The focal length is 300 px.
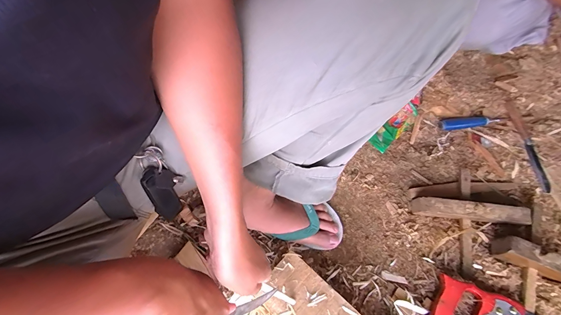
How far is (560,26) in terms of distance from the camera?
0.788m

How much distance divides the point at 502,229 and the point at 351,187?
280 mm

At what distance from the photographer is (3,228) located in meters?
0.223

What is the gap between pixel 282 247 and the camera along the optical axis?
0.564m

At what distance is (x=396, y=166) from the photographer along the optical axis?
0.638m

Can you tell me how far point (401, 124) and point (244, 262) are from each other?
494mm

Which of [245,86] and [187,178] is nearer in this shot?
[245,86]

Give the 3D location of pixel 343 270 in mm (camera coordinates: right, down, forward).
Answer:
(115, 207, 556)

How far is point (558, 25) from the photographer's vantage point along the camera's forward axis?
78.9 centimetres

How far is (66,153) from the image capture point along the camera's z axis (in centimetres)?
20.7

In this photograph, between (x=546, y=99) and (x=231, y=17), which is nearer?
(x=231, y=17)

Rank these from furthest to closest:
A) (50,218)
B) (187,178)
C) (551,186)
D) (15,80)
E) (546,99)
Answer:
(546,99) > (551,186) > (187,178) > (50,218) > (15,80)

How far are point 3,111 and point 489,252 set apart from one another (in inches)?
26.67

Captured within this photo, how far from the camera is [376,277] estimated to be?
544mm

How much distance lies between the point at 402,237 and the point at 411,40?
41.8cm

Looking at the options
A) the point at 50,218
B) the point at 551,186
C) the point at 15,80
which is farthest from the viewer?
the point at 551,186

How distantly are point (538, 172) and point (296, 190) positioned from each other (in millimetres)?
512

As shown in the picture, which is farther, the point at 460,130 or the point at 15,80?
the point at 460,130

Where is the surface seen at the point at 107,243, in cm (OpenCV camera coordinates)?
(-19.5, 9.7, 33.9)

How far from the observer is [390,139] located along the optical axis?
62.9 cm

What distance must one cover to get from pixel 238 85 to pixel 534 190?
622 mm

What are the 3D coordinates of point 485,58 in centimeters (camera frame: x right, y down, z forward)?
(52.0, -25.3, 77.5)

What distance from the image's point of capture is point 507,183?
600 millimetres
